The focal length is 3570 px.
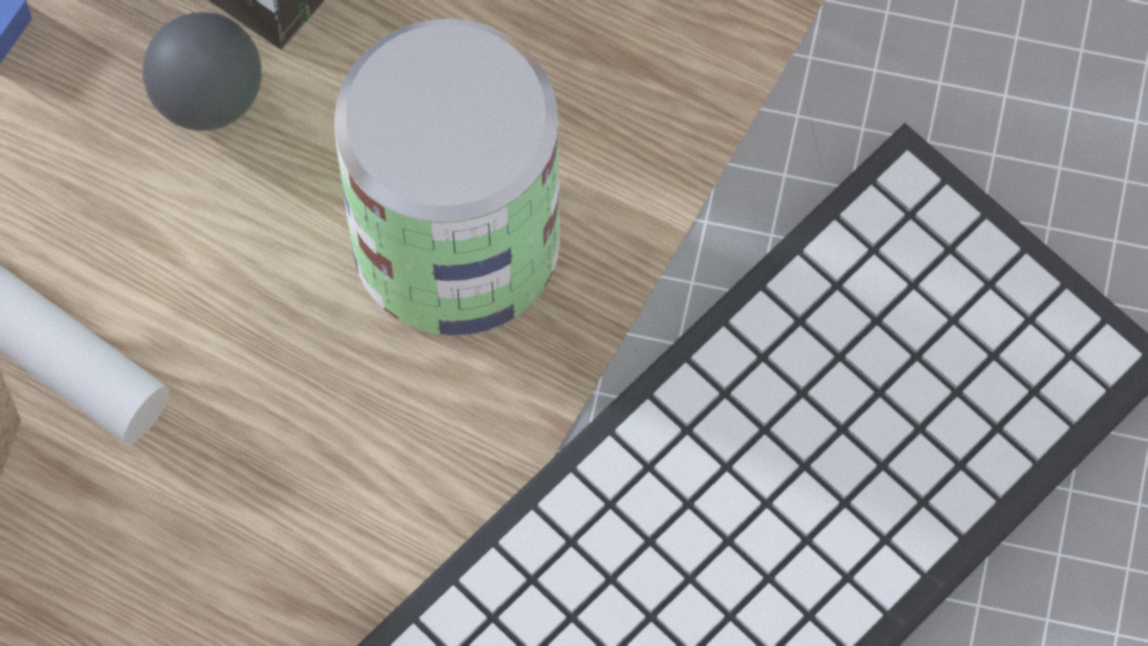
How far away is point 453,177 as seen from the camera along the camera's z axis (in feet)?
3.832

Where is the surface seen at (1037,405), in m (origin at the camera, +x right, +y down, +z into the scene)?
(0.161, 0.028, 1.238)

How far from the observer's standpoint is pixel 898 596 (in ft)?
3.977

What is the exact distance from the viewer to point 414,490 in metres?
1.244

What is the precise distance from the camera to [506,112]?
3.861 ft

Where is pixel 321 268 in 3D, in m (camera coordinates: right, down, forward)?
(-0.090, -0.019, 1.275)

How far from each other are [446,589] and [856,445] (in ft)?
0.494

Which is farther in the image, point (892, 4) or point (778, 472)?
point (892, 4)

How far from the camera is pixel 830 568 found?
1.216 m

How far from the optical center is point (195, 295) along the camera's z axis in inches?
50.06

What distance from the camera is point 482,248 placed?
1.193 metres

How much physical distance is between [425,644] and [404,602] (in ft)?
0.060

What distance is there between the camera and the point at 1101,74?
1304 millimetres

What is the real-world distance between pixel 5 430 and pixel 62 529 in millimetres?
40

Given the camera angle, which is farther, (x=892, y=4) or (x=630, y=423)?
(x=892, y=4)

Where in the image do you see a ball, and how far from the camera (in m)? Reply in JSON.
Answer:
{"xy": [202, 71], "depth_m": 1.259}

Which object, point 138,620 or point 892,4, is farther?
point 892,4

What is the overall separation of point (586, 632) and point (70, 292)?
0.226m
